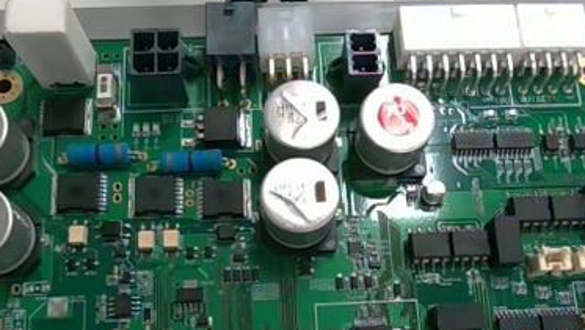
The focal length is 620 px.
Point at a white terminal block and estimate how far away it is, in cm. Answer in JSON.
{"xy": [50, 41], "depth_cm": 13.9}
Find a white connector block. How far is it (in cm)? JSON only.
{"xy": [287, 41], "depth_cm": 15.6}
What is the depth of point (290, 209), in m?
0.14
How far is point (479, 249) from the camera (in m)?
0.15
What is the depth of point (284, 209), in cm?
13.6
